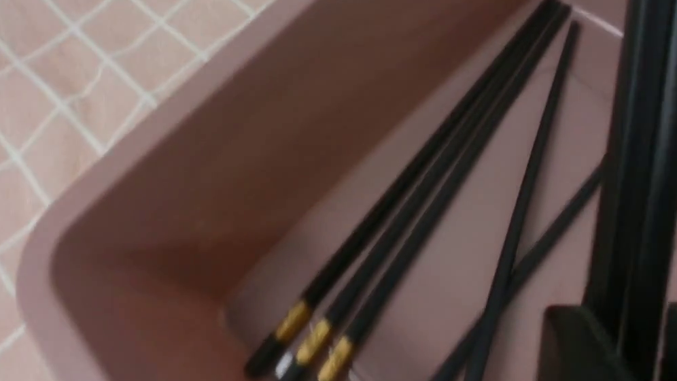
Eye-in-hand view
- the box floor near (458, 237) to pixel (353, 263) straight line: 0.054 m
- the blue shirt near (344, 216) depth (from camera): No blue shirt in this image
